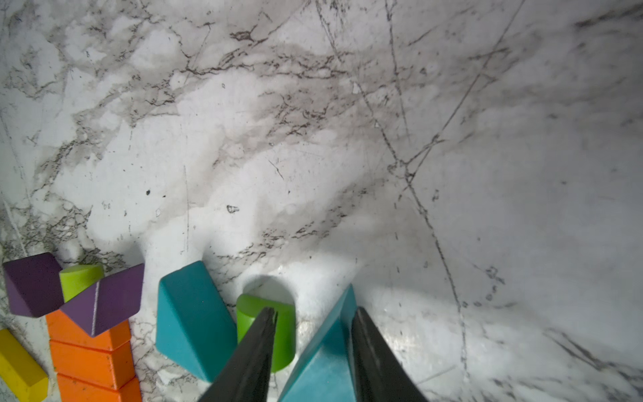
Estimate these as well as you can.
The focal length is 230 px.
forward gap from the jaw tips along the approach axis to the teal triangle seen at (195, 324) ... 1.9 cm
forward gap from the jaw tips along the approach axis to the green stub seen at (79, 277) ... 6.9 cm
forward gap from the jaw tips along the approach axis to the orange block seen at (101, 367) ... 3.7 cm
the orange block seen at (101, 367) left or right of hand ... left
L/R offset from the gripper to the teal triangle seen at (195, 324) ... left: 6.7 cm
left/right shift for the green stub seen at (79, 277) ... left: 18.8 cm
wrist frame vert delta from the tool axis to the orange block seen at (101, 367) ... down: 10.3 cm
